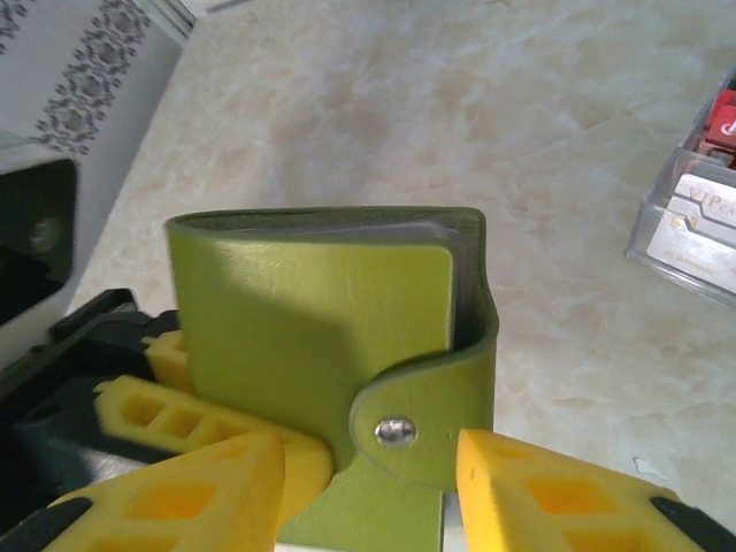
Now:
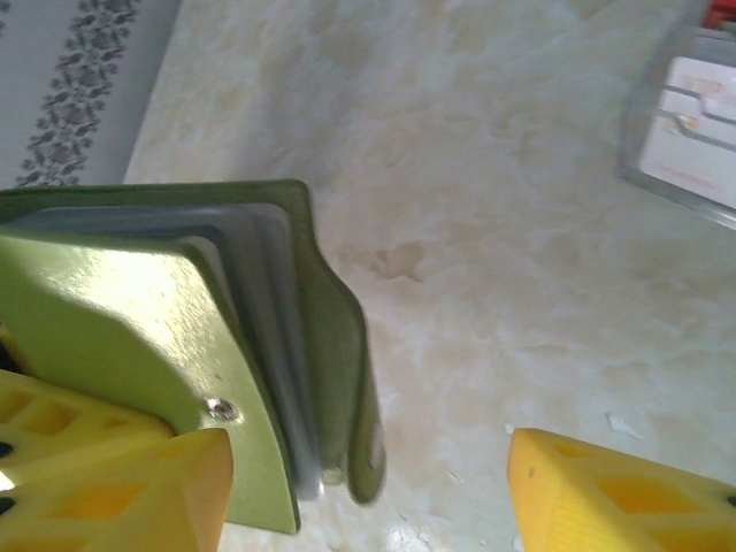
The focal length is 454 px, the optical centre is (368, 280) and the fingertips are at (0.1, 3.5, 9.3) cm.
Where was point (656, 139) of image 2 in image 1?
[662, 232]
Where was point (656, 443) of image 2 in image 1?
[678, 482]
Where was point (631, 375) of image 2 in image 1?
[652, 424]
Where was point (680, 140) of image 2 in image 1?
[683, 235]
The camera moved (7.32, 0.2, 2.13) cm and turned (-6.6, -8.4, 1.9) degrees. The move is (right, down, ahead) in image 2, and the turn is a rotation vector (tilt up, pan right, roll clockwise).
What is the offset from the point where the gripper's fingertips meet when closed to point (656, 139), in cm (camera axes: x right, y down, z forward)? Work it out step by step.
In image 1: (662, 232)
Lens distortion: small
Corrected for the turn = (662, 232) rotated by (6.6, 8.4, -1.9) degrees = (772, 157)
Parallax in x = 772 - 656 = 116 px
Pixels from centre = 772 - 368 = 404 px
Depth = (focal length * move right - pixels from centre * move ahead) / parallax = (454 * 7.32 - 404 * 2.13) / 116 = (3323.28 - 860.52) / 116 = 2462.76 / 116 = 21.2 cm
Right of the camera: about 13.6 cm
Down from the camera: about -6.7 cm
From the fingertips = (right, down, depth) - fingertips = (13.6, -6.7, 21.2) - (0.1, 3.5, 9.3) = (13.5, -10.2, 11.9) cm
Would the fingertips close on that exact spot? no
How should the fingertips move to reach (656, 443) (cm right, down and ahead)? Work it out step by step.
In image 1: (678, 482)
Lens distortion: small
Corrected for the turn = (678, 482) rotated by (6.6, 8.4, -1.9) degrees = (776, 430)
Parallax in x = 776 - 656 = 120 px
Pixels from centre = 776 - 368 = 408 px
Depth = (focal length * move right - pixels from centre * move ahead) / parallax = (454 * 7.32 - 408 * 2.13) / 120 = (3323.28 - 869.04) / 120 = 2454.24 / 120 = 20.5 cm
Right of the camera: about 13.2 cm
Down from the camera: about 7.4 cm
From the fingertips = (right, down, depth) - fingertips = (13.2, 7.4, 20.5) - (0.1, 3.5, 9.3) = (13.1, 3.9, 11.2) cm
Would the fingertips close on that exact spot? no
